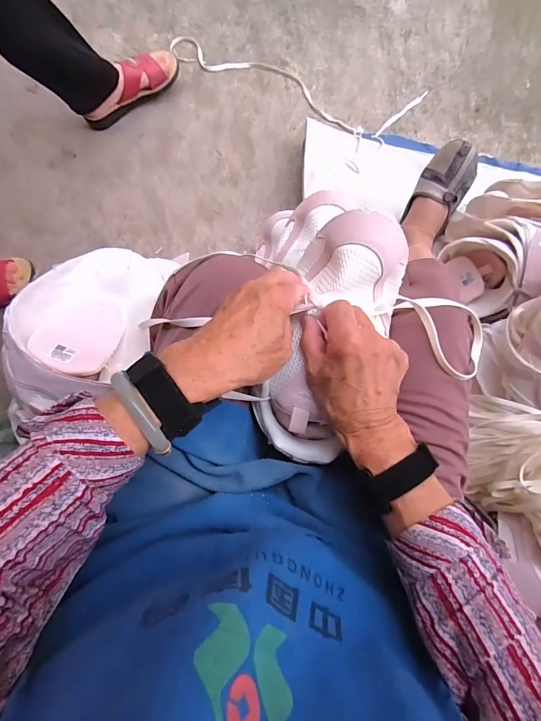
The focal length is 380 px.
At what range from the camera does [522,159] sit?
33.38 inches

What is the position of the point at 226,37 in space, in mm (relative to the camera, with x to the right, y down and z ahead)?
(-103, -751, 882)

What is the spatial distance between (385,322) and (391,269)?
0.055m

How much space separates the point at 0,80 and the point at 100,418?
108.0 cm

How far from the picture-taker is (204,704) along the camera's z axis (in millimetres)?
170

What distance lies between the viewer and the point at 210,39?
0.883 metres

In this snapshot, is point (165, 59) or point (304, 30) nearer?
point (165, 59)

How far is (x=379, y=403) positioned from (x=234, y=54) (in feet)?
3.142

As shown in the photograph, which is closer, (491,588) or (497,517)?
(491,588)

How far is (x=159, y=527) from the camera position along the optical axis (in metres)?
0.332

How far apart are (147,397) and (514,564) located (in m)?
0.544

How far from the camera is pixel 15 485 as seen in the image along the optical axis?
212mm

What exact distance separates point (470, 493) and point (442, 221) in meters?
0.471

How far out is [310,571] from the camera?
0.269m

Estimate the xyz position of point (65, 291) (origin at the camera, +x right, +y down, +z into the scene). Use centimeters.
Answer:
(-24.9, -8.4, 46.2)

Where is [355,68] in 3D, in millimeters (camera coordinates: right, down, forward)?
(195, -672, 872)

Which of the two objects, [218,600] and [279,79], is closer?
[218,600]

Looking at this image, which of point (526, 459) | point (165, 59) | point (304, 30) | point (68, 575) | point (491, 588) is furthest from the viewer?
point (304, 30)

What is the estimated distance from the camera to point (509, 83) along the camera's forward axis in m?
0.882

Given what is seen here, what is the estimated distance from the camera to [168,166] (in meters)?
0.828

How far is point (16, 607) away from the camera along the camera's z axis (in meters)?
0.224

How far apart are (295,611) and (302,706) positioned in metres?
0.048

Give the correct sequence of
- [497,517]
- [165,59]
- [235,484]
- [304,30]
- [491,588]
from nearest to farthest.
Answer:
[491,588] < [235,484] < [497,517] < [165,59] < [304,30]
